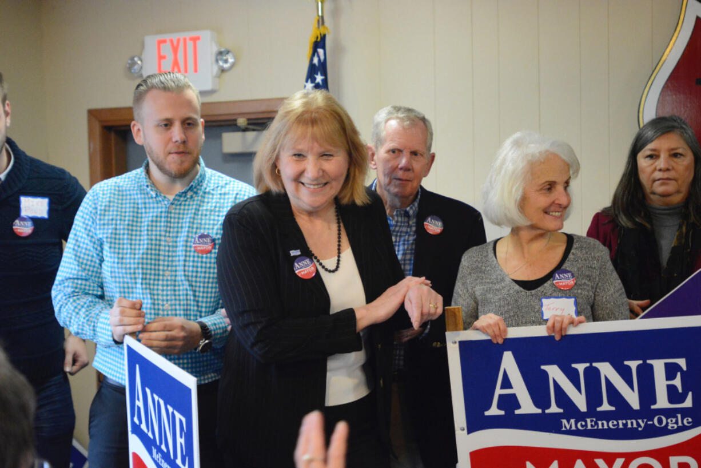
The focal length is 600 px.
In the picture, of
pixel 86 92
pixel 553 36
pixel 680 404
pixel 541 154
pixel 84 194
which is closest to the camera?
pixel 680 404

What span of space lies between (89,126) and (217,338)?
107 inches

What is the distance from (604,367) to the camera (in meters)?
1.48

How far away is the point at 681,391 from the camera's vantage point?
4.81 ft

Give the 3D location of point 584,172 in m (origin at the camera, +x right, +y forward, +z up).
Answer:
(1.25, 3.22, 0.33)

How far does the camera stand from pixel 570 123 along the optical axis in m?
3.21

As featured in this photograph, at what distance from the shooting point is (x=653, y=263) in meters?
2.16

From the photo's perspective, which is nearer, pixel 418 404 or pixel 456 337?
pixel 456 337

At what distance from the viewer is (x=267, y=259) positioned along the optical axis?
1.53 metres

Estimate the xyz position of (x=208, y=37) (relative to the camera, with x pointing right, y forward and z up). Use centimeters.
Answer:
(-86, 363, 118)

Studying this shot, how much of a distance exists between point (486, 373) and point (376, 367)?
29 centimetres

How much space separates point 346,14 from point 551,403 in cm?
263

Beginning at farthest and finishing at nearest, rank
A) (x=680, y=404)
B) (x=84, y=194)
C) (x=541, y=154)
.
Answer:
(x=84, y=194)
(x=541, y=154)
(x=680, y=404)

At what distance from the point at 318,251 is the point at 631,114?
226 cm

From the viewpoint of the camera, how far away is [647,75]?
10.1 feet

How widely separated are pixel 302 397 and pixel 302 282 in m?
0.29

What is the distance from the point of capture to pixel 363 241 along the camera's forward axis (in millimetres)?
1671

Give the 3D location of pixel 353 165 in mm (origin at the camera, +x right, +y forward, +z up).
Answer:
(9, 1695, 192)

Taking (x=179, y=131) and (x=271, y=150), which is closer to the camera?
(x=271, y=150)

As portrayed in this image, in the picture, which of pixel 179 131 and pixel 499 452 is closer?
pixel 499 452

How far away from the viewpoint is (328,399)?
5.08ft

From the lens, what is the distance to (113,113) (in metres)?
3.89

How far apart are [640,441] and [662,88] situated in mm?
2119
